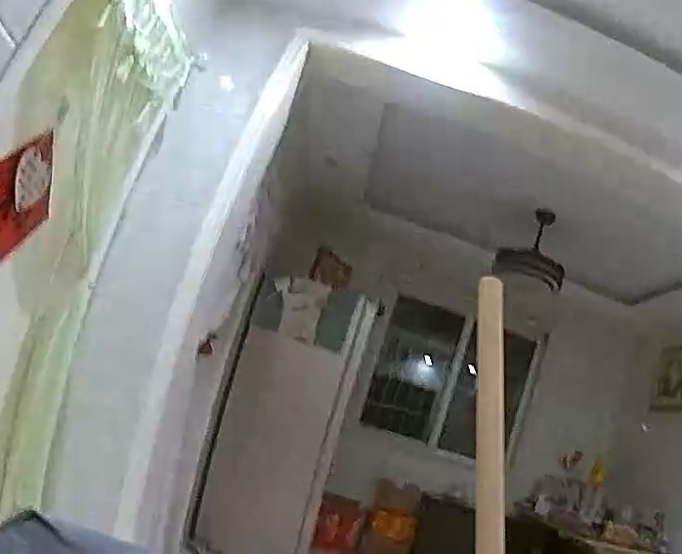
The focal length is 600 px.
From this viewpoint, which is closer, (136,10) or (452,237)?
(136,10)

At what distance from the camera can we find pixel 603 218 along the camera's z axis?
3.429 meters

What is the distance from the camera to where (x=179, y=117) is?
7.313 feet

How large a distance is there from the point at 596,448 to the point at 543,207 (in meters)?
2.096

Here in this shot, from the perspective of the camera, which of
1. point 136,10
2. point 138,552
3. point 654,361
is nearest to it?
point 138,552

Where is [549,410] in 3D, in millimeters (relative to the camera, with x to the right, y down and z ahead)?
(1634, 1031, 4431)

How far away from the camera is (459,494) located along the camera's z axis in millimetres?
4295

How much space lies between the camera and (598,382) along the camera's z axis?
14.660 feet

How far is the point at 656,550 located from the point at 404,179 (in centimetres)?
288.5

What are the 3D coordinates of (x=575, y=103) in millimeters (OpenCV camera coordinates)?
(913, -763, 2300)

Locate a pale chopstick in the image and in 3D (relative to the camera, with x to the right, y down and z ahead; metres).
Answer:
[490, 466], at (0.033, 0.041, 0.124)

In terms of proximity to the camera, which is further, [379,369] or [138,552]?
[379,369]

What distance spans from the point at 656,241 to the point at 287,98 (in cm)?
242.3

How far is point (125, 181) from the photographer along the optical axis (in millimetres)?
2090

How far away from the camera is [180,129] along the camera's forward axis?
2.219 m

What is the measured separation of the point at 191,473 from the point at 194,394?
25.40 inches

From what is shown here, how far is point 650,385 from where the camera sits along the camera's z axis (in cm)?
419.9

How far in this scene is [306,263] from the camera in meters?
4.216
